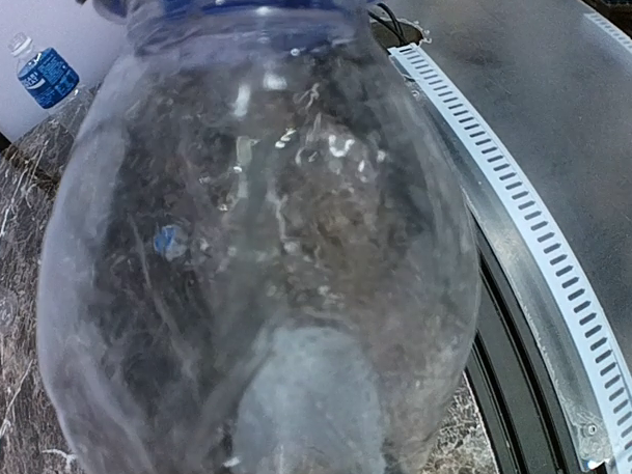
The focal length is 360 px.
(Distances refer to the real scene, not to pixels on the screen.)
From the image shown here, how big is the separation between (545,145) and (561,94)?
0.094m

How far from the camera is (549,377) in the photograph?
206mm

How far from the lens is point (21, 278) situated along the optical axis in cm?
36.0

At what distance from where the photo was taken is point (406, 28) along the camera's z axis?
0.417 metres

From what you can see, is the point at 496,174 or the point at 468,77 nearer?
the point at 496,174

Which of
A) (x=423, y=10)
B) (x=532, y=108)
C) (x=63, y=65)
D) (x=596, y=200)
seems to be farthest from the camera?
(x=423, y=10)

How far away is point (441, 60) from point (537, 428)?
387mm

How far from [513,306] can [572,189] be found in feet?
0.430

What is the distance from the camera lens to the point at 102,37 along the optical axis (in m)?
0.545

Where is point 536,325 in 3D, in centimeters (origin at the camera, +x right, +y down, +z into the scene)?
(16.3, 6.5, 22.4)

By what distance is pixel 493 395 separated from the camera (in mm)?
212

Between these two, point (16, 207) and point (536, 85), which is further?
point (16, 207)

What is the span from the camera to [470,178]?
0.292 m

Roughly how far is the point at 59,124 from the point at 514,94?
72.2 centimetres

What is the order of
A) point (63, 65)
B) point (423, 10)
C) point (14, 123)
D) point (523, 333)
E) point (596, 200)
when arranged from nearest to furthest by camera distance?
point (523, 333) < point (596, 200) < point (63, 65) < point (423, 10) < point (14, 123)

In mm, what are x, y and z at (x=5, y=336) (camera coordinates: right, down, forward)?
(-398, 128, 323)

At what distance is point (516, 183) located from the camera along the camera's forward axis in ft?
0.919

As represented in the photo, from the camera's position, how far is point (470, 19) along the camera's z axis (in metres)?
0.406

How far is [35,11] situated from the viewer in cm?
43.6

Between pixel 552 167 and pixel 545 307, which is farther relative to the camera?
pixel 552 167

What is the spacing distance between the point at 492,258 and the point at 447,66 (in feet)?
0.791

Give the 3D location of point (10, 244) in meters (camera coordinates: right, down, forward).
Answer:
(-0.459, 0.010, 0.399)

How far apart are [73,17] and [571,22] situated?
0.866m
